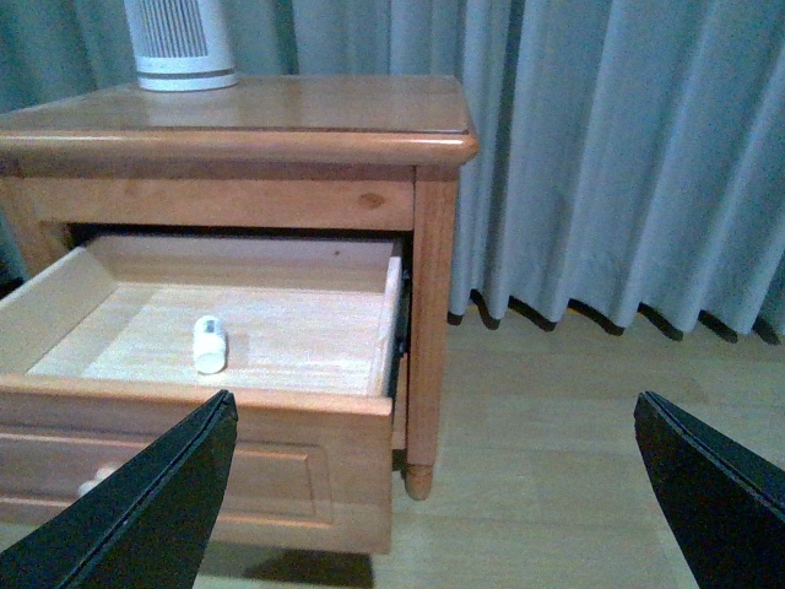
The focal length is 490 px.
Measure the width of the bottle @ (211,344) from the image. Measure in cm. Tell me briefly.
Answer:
The estimated width of the bottle @ (211,344) is 2.8 centimetres.
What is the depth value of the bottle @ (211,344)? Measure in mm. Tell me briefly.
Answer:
In this image, the depth of the bottle @ (211,344) is roughly 401 millimetres.
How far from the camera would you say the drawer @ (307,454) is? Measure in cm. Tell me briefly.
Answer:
From the lens, the drawer @ (307,454) is about 30.5 centimetres away.
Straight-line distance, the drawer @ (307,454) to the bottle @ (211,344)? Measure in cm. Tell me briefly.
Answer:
The drawer @ (307,454) and the bottle @ (211,344) are 14.8 centimetres apart.
